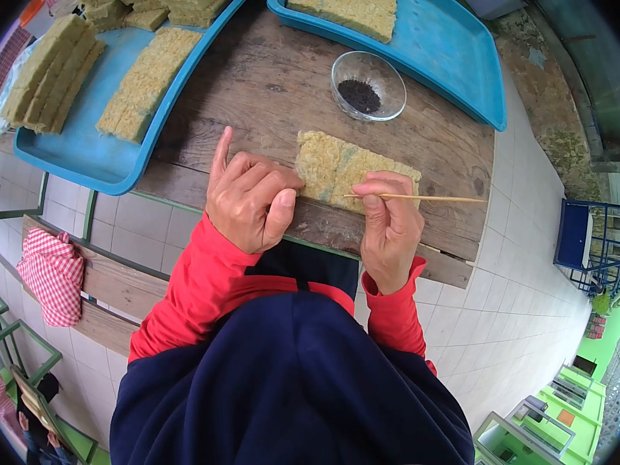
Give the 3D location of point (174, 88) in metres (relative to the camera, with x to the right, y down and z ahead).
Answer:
(-0.129, -0.138, 0.168)

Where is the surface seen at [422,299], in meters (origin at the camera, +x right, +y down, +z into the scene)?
(0.638, 0.376, 1.201)

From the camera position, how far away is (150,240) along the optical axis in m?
0.810

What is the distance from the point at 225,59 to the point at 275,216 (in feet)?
0.697

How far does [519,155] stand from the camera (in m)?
1.402

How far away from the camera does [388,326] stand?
26.3 cm

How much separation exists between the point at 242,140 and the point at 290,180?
0.278 ft

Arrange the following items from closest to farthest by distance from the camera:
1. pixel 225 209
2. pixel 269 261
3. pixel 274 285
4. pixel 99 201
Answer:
pixel 225 209, pixel 274 285, pixel 269 261, pixel 99 201

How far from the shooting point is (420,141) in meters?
0.286

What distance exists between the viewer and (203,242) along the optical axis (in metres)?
0.222

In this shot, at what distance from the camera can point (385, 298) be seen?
0.244m

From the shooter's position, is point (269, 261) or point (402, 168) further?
point (269, 261)

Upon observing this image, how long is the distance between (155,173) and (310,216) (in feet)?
0.597

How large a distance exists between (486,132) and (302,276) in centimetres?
44.7

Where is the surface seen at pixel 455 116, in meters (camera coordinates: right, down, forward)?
(0.234, -0.188, 0.297)

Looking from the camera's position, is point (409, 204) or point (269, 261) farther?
point (269, 261)

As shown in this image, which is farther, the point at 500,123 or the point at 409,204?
the point at 500,123

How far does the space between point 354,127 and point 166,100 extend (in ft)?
0.694

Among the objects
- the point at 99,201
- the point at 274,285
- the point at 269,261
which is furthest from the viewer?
the point at 99,201

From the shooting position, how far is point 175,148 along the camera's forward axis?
217 millimetres

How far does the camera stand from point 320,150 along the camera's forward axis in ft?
0.778

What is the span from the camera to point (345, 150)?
0.244 metres

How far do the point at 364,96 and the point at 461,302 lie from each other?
1541 millimetres
